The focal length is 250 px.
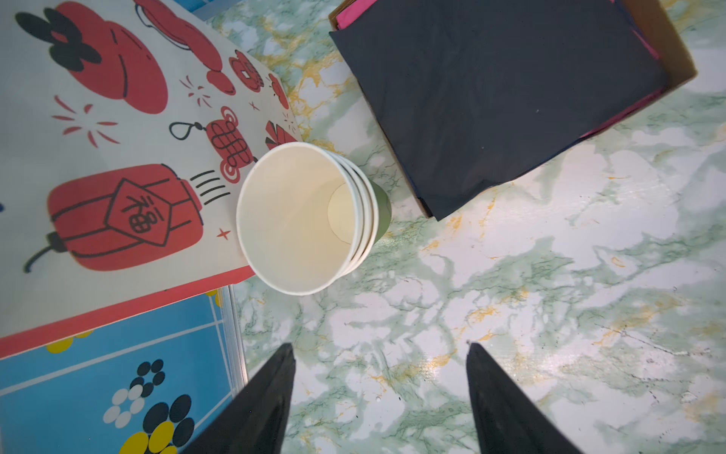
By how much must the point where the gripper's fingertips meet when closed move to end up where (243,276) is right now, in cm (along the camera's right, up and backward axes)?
(-8.8, 1.1, -7.5)

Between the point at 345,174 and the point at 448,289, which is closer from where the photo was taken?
the point at 345,174

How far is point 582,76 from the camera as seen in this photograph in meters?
0.196

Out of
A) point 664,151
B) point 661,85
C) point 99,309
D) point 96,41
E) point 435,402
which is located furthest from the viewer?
point 435,402

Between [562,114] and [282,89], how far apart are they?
0.292 m

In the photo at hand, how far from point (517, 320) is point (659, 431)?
142mm

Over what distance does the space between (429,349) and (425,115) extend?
0.229 metres

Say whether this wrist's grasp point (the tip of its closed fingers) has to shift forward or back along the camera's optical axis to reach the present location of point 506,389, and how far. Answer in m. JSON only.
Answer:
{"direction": "back", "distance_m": 0.024}

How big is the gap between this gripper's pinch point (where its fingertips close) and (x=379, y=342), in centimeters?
22.0

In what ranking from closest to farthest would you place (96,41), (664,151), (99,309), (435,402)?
(99,309) < (96,41) < (664,151) < (435,402)

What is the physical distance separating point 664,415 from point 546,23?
0.337 m

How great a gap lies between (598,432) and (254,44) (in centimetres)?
55.4

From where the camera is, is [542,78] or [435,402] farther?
[435,402]

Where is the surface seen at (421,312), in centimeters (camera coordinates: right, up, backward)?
(5.2, -10.3, -28.2)

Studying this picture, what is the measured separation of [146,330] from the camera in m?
0.319

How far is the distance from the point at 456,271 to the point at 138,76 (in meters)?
0.288

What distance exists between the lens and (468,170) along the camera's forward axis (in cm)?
21.7

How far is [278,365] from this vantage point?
8.2cm

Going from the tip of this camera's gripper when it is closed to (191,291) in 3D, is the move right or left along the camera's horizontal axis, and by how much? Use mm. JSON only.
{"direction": "left", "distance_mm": 100}

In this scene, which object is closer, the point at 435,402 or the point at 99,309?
the point at 99,309

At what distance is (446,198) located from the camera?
221 mm

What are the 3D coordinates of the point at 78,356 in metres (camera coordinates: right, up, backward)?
(-0.303, -0.137, -0.260)

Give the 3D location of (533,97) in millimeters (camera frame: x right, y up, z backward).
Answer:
(127, 87, -204)

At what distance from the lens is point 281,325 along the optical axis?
1.083 ft

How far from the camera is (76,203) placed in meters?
0.105

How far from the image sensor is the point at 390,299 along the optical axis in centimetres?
29.1

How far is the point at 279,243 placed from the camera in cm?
19.3
